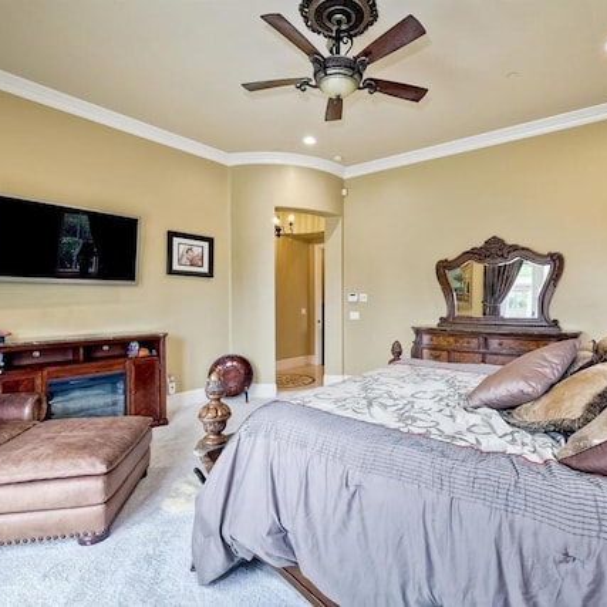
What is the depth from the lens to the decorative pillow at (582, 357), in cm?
206.0
